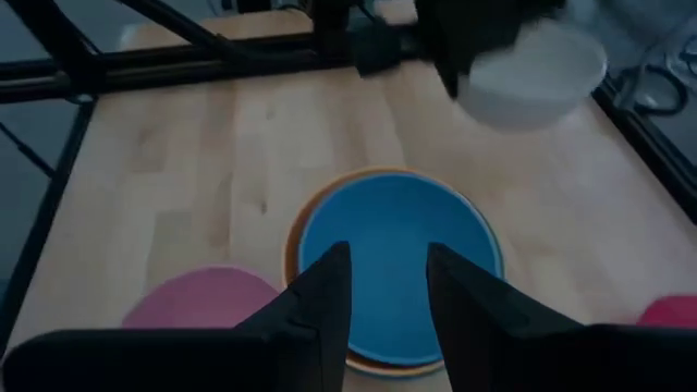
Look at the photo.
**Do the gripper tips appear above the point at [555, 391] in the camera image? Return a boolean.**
true

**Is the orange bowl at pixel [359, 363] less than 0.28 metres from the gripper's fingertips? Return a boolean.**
true

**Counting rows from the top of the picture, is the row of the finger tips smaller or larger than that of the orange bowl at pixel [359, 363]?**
smaller

